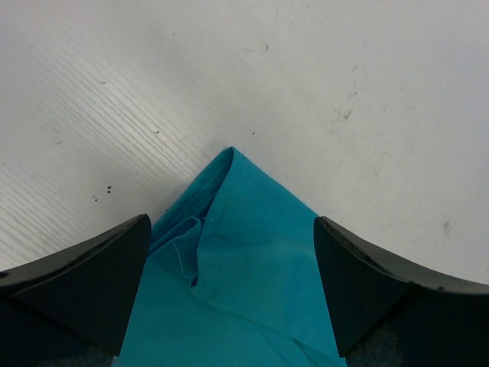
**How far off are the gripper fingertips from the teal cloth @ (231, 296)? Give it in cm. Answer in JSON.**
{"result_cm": 10.0}

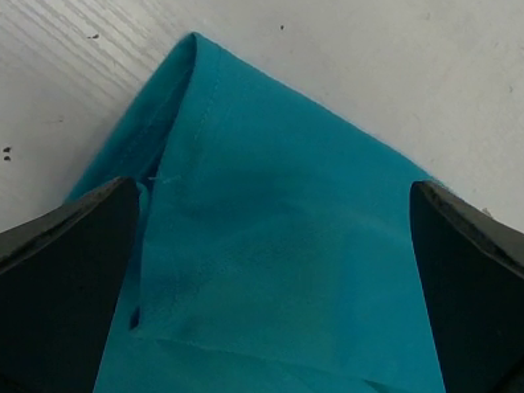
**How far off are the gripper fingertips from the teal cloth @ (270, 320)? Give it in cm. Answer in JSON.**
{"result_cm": 9.9}

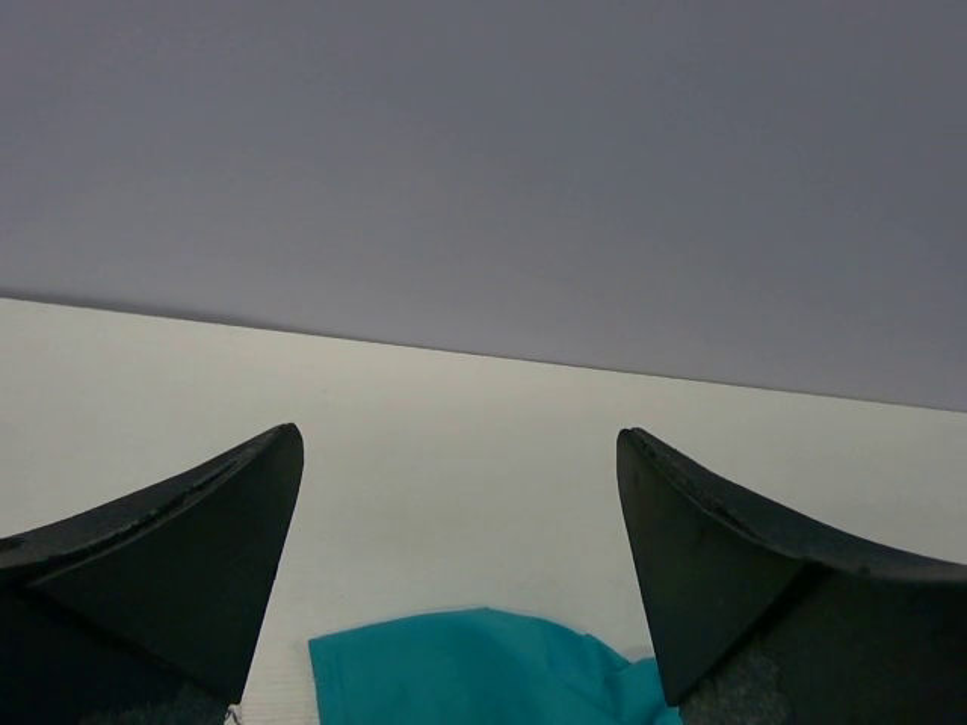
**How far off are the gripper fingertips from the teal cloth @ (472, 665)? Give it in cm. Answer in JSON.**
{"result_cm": 28.3}

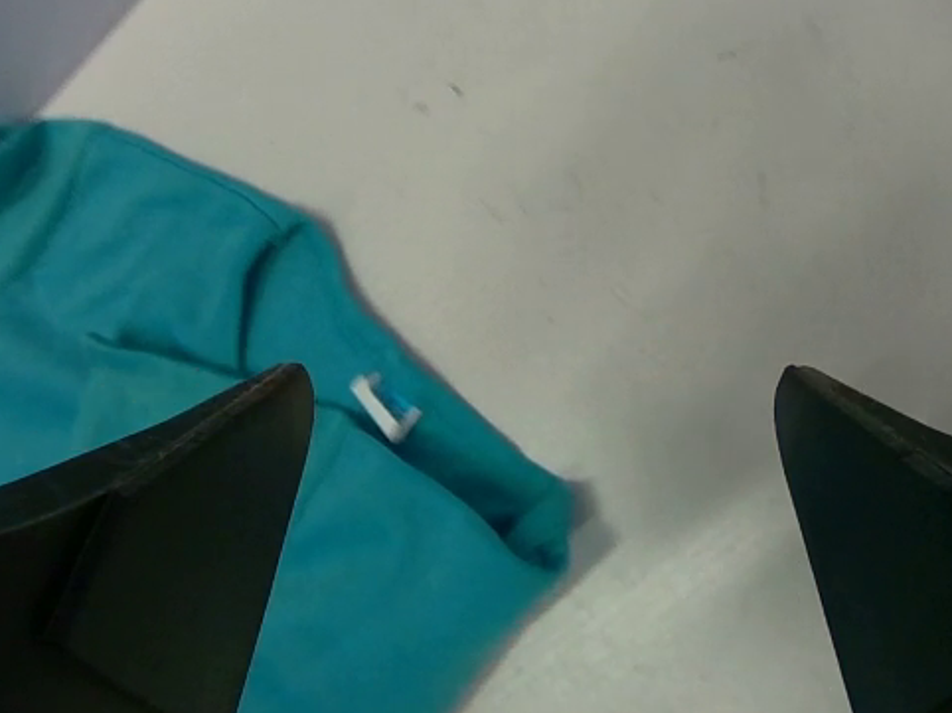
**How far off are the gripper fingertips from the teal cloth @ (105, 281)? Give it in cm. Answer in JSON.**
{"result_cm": 28.5}

